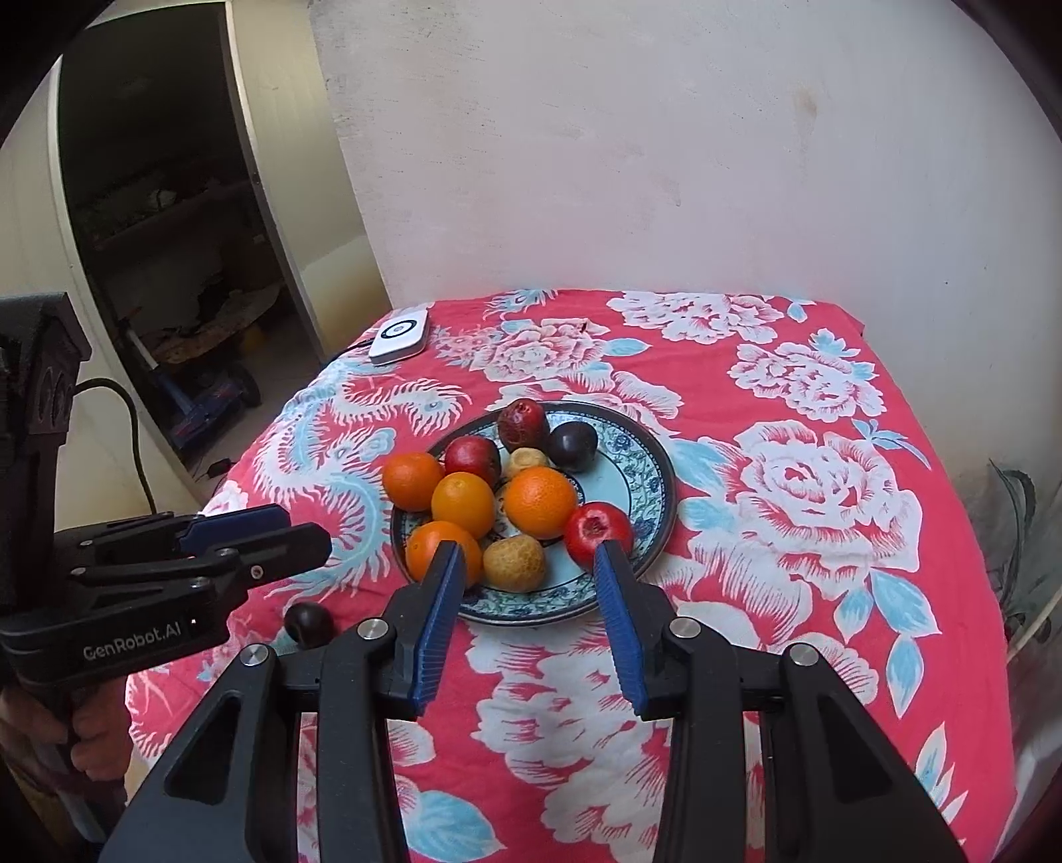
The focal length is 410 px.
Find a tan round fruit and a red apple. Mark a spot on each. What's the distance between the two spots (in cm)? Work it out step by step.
Tan round fruit: pixel (514, 564), depth: about 16.1 cm
Red apple: pixel (595, 522), depth: about 16.2 cm
Offset in the image plane: about 3.7 cm
Depth offset = 16.2 - 16.1 = 0.1 cm
Straight-line distance = sqrt(offset in the image plane^2 + depth offset^2) = sqrt(3.7^2 + 0.1^2) = 3.7 cm
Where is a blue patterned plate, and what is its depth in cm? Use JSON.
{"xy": [632, 474], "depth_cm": 21.3}
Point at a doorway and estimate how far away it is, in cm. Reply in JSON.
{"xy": [208, 322], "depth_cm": 217.5}
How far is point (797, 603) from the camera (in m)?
0.140
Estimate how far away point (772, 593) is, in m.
0.149
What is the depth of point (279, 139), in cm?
93.4
